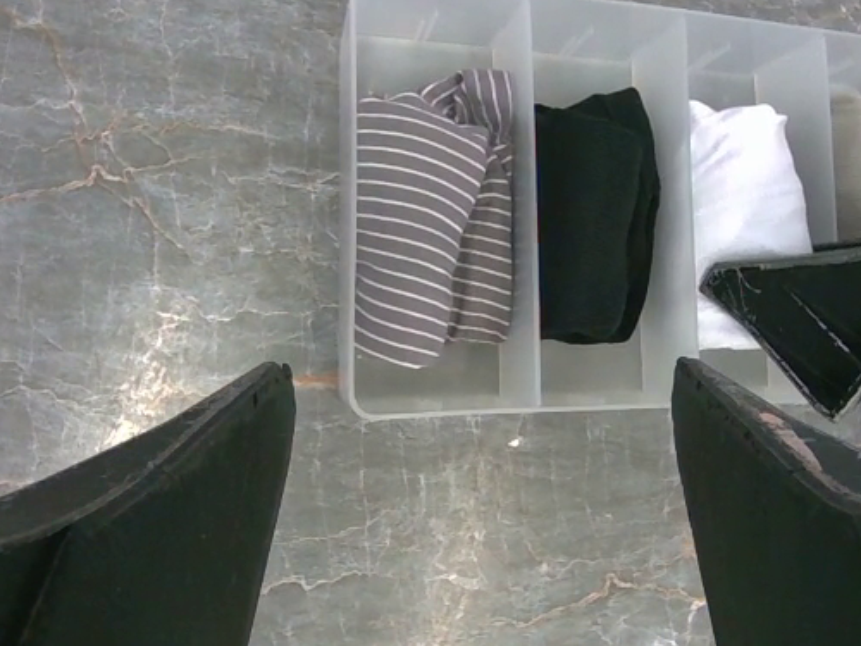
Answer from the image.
**Question:** how far to the white cloth at x=749, y=214 from the fingertips
A: 65 cm
B: 36 cm
C: 20 cm
D: 11 cm
**Answer:** C

